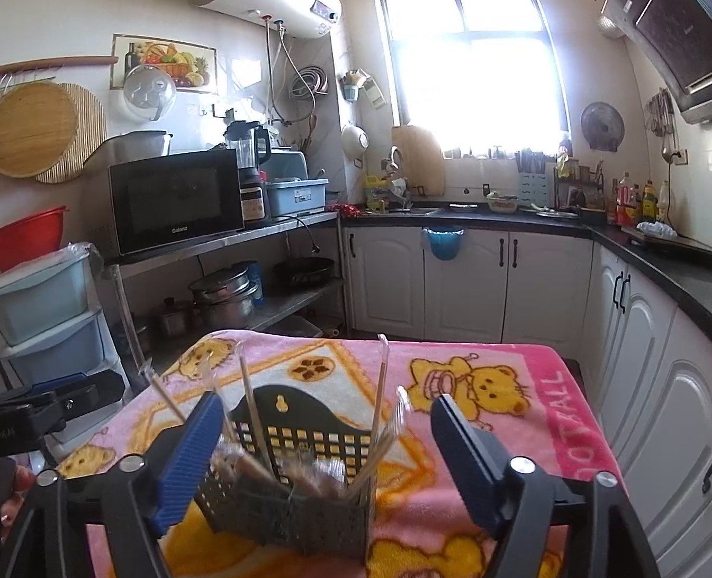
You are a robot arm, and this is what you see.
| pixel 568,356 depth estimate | 1329 mm. |
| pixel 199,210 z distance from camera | 848 mm. |
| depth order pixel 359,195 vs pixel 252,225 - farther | Pixel 359,195. |
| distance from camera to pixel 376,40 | 1779 mm. |
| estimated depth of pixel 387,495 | 306 mm. |
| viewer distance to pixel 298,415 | 269 mm. |
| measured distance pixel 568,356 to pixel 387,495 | 1442 mm. |
